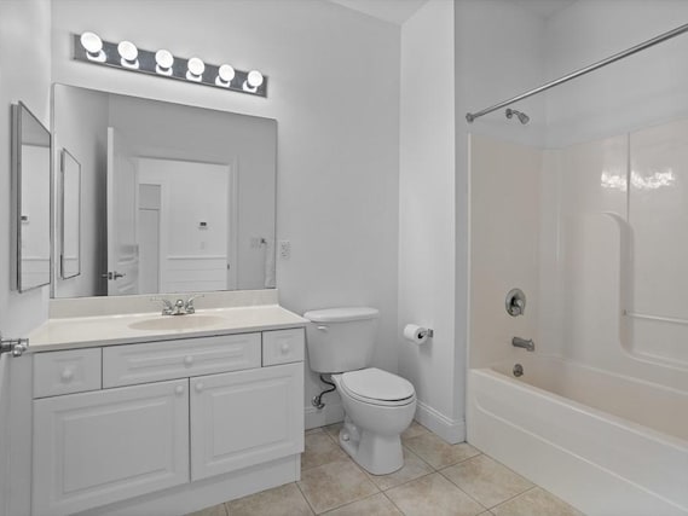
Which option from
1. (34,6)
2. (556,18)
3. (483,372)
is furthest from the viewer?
(556,18)

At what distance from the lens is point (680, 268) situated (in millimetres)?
1973

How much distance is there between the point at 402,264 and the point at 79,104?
200 centimetres

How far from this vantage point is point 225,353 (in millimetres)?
1732

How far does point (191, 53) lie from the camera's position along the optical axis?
2.15 m

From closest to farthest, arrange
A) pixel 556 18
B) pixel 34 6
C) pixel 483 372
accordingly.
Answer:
pixel 34 6 < pixel 483 372 < pixel 556 18

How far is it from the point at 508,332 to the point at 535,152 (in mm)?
1200

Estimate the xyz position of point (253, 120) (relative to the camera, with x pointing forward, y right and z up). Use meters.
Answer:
(2.28, -0.52, 0.79)

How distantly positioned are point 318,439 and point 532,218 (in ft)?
6.37

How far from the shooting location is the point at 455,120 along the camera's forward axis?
2.27 m

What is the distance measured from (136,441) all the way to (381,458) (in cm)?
111

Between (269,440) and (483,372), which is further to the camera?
(483,372)

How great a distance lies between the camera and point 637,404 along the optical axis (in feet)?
6.76

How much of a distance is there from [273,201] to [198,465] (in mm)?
1387

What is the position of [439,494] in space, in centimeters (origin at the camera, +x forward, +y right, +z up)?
(180, 44, -109)

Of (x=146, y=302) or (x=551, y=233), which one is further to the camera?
(x=551, y=233)

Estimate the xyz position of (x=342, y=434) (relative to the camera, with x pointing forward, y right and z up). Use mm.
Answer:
(2287, -4, -1025)

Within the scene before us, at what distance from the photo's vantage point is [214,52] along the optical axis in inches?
86.3

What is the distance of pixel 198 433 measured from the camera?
1684 mm

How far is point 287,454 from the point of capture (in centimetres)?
185

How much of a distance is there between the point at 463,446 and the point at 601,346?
1022 millimetres

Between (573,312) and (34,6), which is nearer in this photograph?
(34,6)

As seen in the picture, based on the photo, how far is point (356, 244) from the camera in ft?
8.54
